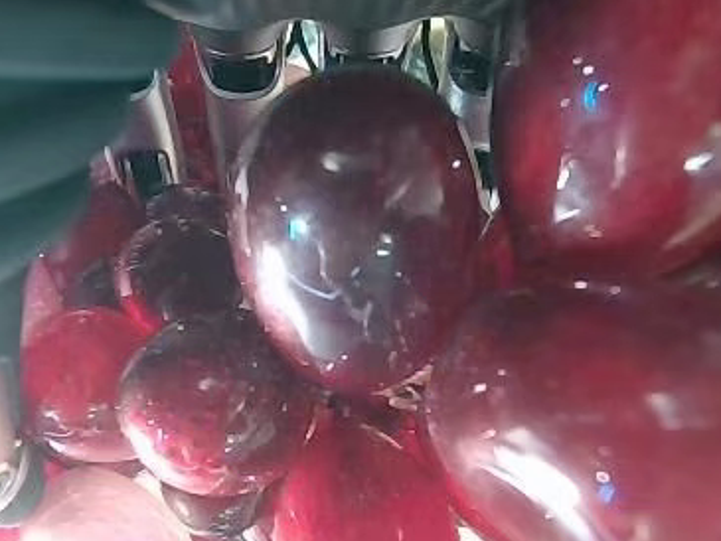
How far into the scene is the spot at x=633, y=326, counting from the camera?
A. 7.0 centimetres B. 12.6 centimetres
A
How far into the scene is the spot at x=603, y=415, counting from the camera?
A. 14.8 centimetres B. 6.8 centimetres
B
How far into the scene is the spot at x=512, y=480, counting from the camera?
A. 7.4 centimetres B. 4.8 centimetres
A
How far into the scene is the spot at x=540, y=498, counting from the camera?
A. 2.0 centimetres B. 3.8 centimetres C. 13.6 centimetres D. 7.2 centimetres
D
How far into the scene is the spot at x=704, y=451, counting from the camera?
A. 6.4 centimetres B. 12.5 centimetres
A
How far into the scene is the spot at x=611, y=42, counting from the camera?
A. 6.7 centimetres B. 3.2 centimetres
A
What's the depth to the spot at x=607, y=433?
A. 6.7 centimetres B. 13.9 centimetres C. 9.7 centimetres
A
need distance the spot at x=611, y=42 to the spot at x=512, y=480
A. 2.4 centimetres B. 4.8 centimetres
B
